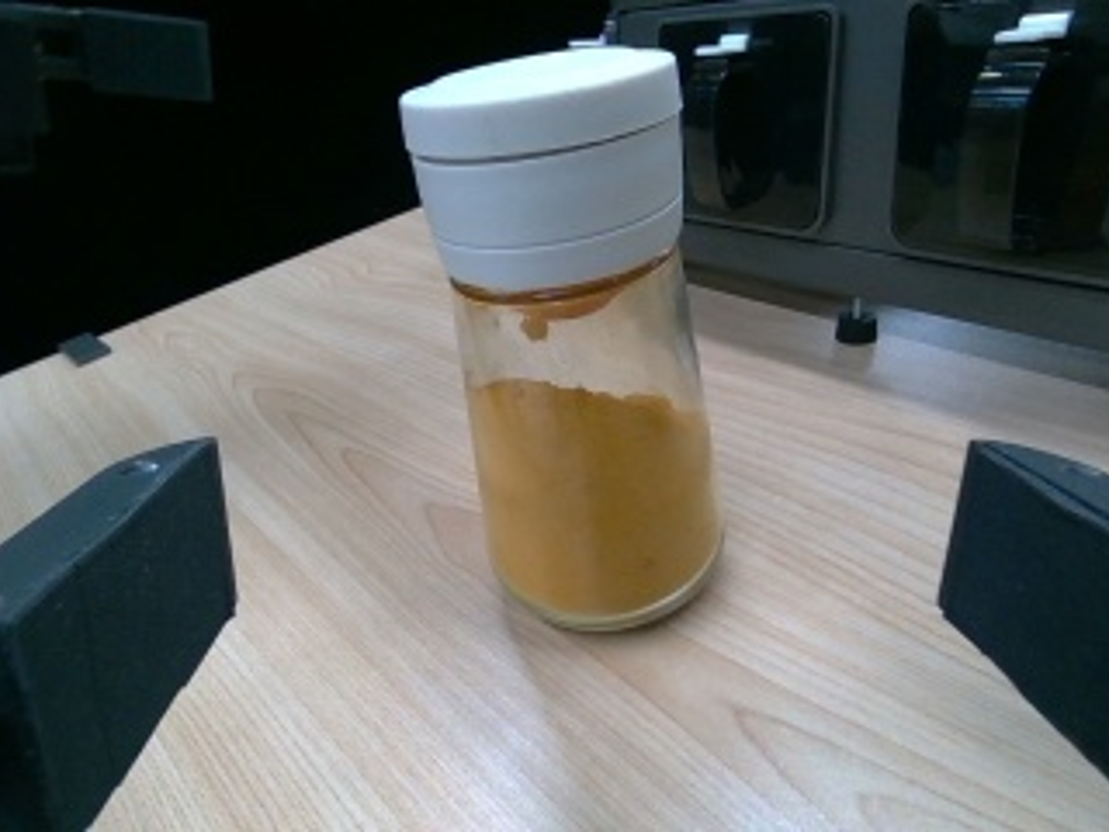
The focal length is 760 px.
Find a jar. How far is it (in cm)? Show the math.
Position in the image: (577, 348)
Opposite edges: (462, 362), (691, 323)
Apparent size = √((691 − 462)² + (362 − 323)²) = 232 px
Physical size ≈ 5.2 cm
Distance = focal length × physical size / apparent size = 760 × 5.2 / 232 = 17.0 cm
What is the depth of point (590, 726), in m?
0.170
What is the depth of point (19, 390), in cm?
42.2
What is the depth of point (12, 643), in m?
0.055
